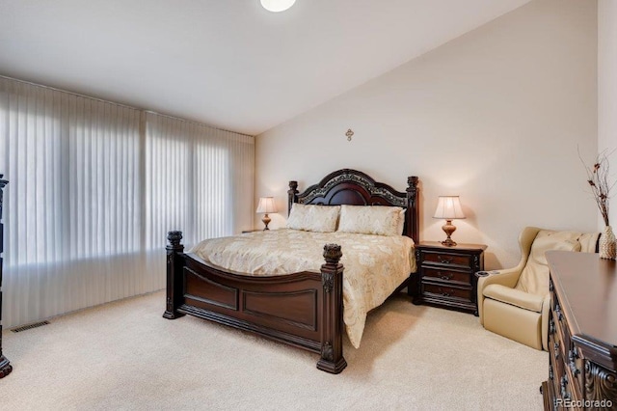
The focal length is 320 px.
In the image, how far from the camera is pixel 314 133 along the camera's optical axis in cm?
508

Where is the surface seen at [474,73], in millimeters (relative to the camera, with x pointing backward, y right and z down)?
(-3822, 2000, -1582)

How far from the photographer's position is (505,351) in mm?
2557

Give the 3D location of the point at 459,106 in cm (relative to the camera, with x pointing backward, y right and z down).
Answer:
(-392, 186, -122)

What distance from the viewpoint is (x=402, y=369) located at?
2283 mm

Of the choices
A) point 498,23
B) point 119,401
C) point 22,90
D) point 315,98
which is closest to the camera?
point 119,401

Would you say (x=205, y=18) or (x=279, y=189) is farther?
(x=279, y=189)

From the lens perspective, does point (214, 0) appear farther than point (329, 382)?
Yes

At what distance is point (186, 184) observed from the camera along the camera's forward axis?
4.58 meters

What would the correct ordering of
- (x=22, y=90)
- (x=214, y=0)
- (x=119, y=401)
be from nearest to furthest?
1. (x=119, y=401)
2. (x=214, y=0)
3. (x=22, y=90)

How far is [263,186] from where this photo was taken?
570cm

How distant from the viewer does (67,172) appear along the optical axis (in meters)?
3.33

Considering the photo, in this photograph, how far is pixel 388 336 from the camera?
9.36 feet

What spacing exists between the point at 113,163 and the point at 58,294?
59.6 inches

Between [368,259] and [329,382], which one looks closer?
[329,382]

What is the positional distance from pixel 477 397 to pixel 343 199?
303 cm

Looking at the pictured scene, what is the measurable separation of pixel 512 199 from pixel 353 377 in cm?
278

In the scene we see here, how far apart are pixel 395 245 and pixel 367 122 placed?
2.00 meters

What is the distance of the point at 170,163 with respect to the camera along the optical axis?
14.3 ft

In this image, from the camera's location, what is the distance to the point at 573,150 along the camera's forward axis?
3293mm

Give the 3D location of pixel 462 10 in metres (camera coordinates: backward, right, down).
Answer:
(-3.41, 1.65, -2.09)

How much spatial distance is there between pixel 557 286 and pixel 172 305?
10.4 ft

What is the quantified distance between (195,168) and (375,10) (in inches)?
123
